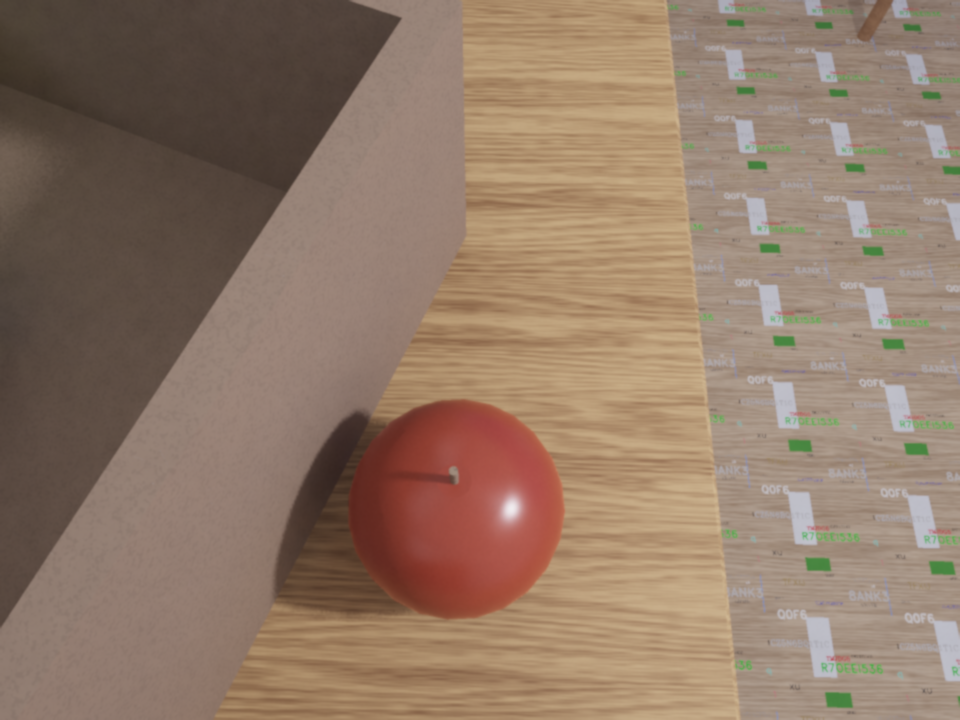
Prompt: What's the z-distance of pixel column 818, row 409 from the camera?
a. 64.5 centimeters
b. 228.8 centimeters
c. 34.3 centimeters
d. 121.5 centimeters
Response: d.

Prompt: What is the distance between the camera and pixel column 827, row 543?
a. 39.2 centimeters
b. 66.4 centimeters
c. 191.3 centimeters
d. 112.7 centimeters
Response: d.

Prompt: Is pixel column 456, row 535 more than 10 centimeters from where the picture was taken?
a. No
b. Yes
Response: b.

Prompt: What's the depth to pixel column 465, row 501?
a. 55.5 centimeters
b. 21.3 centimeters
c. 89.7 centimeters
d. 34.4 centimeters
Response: b.

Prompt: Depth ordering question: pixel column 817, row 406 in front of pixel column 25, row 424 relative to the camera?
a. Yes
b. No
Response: b.

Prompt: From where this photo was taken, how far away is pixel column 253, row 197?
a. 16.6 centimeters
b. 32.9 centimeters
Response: b.

